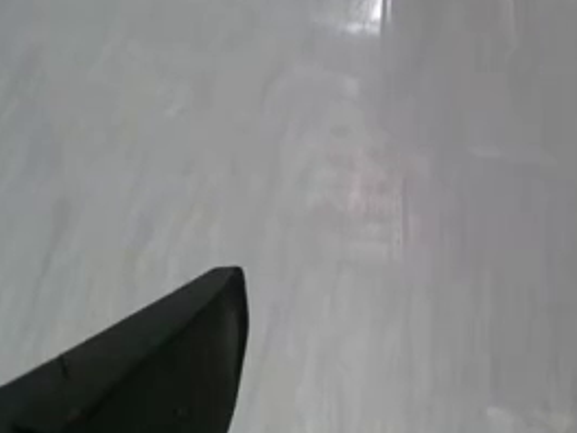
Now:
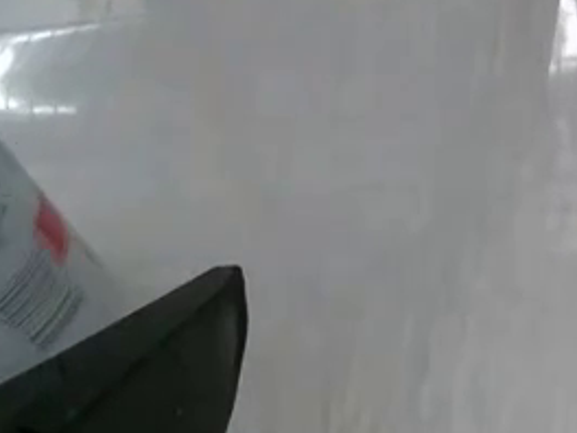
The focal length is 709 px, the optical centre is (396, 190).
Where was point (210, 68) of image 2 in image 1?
out of view
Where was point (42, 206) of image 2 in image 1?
out of view
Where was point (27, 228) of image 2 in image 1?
out of view
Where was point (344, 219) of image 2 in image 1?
[110, 94]
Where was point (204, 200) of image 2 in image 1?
out of view
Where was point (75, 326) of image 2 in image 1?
out of view
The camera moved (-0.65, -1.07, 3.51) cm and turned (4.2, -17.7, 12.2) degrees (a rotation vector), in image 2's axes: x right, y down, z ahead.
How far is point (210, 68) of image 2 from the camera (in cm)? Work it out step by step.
Same point in image 1: out of view, so can't triangulate
Estimated depth ≈ 28.8 cm
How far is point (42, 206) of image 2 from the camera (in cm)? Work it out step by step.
Same point in image 1: out of view, so can't triangulate
Estimated depth ≈ 18.0 cm
